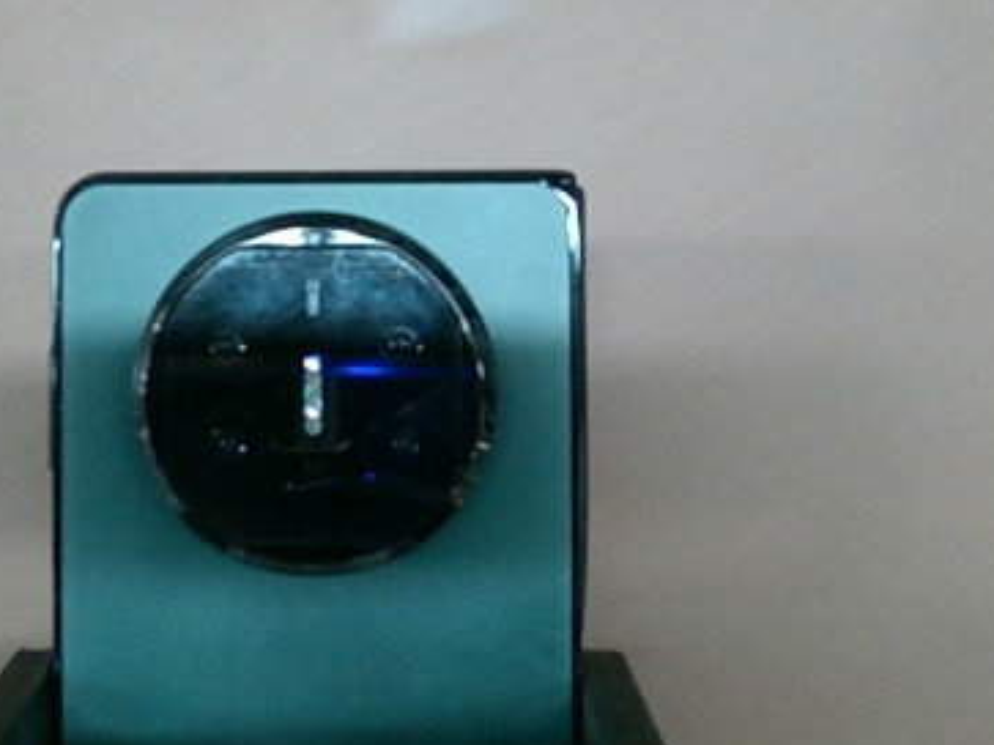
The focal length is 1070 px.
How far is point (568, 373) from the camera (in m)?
0.137
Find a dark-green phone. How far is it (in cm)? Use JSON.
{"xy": [313, 524], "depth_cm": 12.8}
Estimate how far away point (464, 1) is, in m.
0.202
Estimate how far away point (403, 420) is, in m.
0.128
